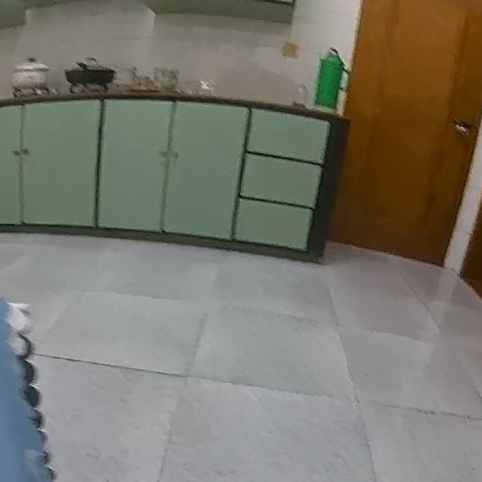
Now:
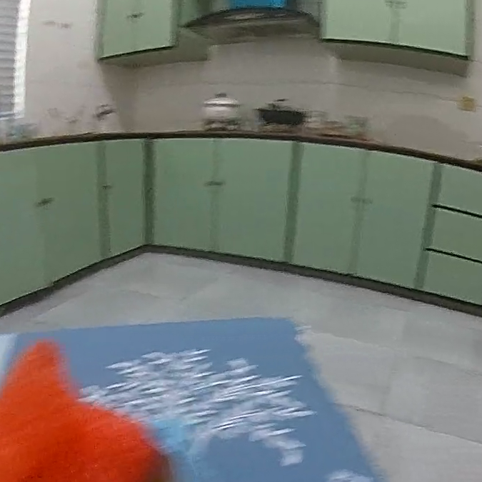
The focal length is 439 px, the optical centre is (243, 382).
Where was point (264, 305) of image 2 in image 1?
[69, 274]
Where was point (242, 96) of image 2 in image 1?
[53, 59]
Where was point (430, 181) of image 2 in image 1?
[244, 128]
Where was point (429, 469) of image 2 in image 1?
[238, 427]
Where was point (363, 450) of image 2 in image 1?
[21, 461]
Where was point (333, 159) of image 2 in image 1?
[140, 114]
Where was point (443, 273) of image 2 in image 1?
[258, 220]
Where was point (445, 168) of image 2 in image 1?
[259, 113]
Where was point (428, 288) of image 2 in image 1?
[243, 236]
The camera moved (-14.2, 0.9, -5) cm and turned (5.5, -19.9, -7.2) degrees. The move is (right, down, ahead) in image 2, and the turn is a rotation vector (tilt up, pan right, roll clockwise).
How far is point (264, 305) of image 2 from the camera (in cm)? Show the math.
Same point in image 1: (69, 274)
Lens distortion: too large to triangulate
Depth ≈ 190.4 cm
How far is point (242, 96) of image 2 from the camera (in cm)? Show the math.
Same point in image 1: (53, 59)
Lens distortion: too large to triangulate
Depth ≈ 238.4 cm
